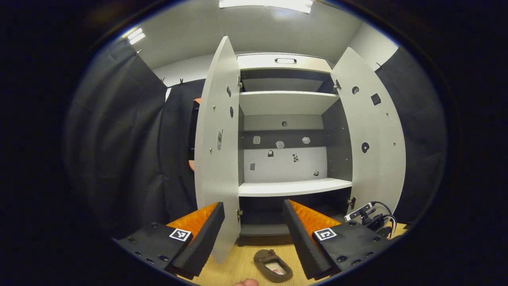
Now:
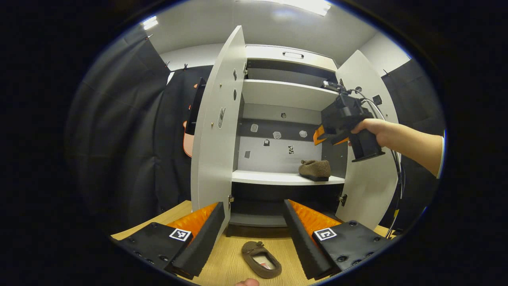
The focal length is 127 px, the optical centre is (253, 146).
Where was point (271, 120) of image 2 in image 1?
[273, 130]
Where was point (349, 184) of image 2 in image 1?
[356, 187]
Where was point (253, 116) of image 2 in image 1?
[255, 128]
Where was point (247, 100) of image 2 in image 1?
[246, 113]
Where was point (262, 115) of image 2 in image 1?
[263, 126]
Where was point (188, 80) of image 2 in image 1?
[186, 96]
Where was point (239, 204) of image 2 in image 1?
[248, 216]
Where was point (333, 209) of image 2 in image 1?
[343, 212]
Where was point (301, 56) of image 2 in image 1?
[294, 61]
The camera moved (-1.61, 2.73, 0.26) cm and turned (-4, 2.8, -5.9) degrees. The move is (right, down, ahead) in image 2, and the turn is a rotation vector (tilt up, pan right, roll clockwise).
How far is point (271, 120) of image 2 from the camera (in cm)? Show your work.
In image 1: (273, 130)
Lens distortion: small
With the camera's turn undone = (273, 130) rotated by (4, -2.8, 5.9) degrees = (269, 123)
Shift in y = 123 − 120 = 3 px, too small to triangulate
Depth by eye ≈ 78.8 cm
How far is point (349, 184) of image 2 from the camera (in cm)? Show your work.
In image 1: (356, 187)
Lens distortion: too large to triangulate
Depth by eye ≈ 40.9 cm
